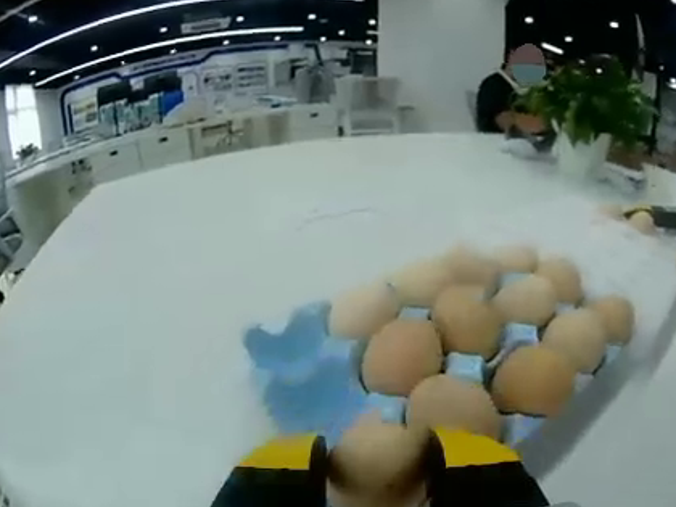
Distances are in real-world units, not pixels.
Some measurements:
The spot at x=367, y=290 and the spot at x=404, y=448 are 12.0 cm apart.
In this image, the depth of the spot at x=367, y=290 is roughly 20.7 cm.
In this image, the depth of the spot at x=197, y=411 is roughly 18.6 cm.
The photo places the spot at x=161, y=20 at a depth of 409.1 cm.
The spot at x=536, y=287 has a depth from the camera of 19.1 cm.
The estimated depth of the spot at x=467, y=313 from the camera is 17.8 cm.
Comparing the spot at x=404, y=448 and the spot at x=375, y=321, the smaller distance from the camera belongs to the spot at x=404, y=448.
